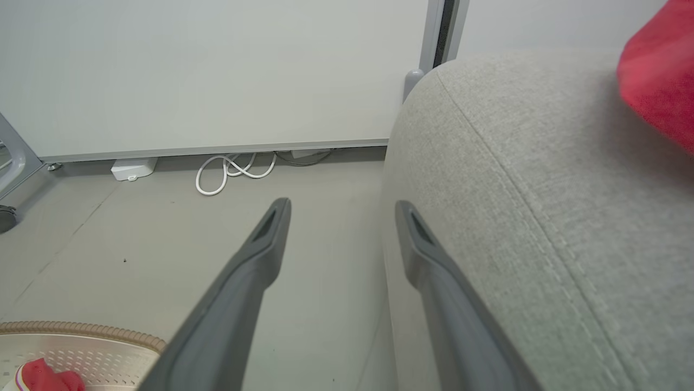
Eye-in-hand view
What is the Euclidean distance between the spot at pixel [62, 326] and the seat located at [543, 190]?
0.432 m
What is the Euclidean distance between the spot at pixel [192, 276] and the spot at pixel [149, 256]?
0.112 m
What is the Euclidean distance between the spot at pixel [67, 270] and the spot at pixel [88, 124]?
0.325 m
